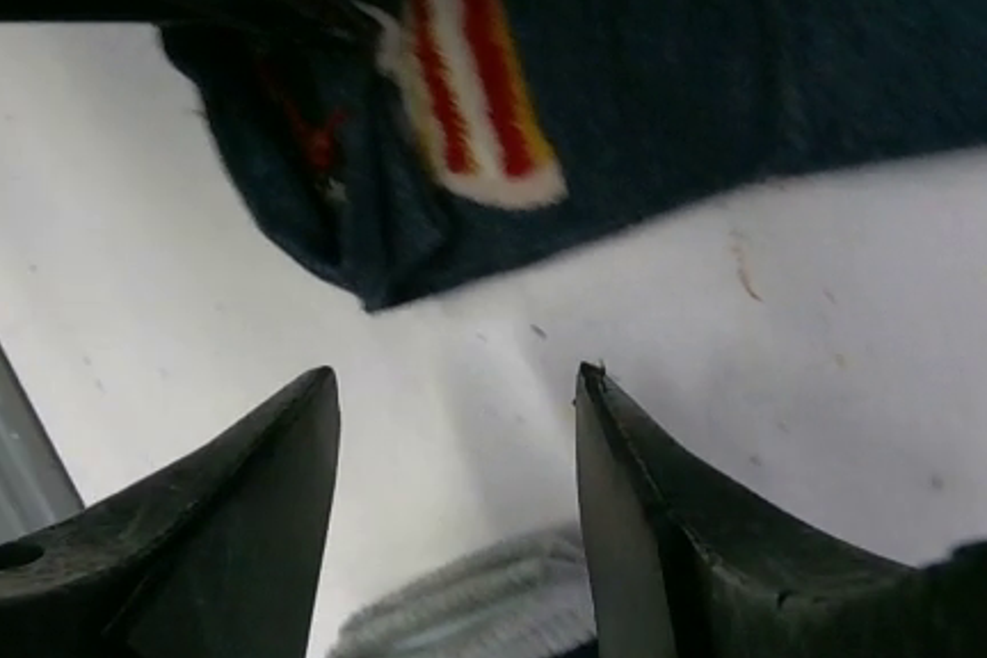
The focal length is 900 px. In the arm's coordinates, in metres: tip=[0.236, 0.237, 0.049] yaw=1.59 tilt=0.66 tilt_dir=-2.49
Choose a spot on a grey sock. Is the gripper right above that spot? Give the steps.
Grey sock: at (483, 650)
Going straight down, the gripper lands at: (542, 308)
Gap right in the image ≈ -0.001 m
Gap up in the image ≈ -0.066 m
Image right, in the arm's axes = (cos(yaw), sin(yaw)) = (cos(1.59), sin(1.59)) = (-0.019, 1.000)
Image up, in the arm's axes = (-sin(yaw), cos(yaw)) = (-1.000, -0.019)
Move = gap right × image right + gap up × image up = -0.001 × (-0.019, 1.000) + (-0.066) × (-1.000, -0.019) = (0.066, 0.000) m
Goal = tip + move = (0.236, 0.237) + (0.066, 0.000) = (0.302, 0.237) m
Distance to move = √(0.066² + 0.000²) = 0.066 m
Lined up (within 0.02 m)? 0.066 ≥ 0.02, so no
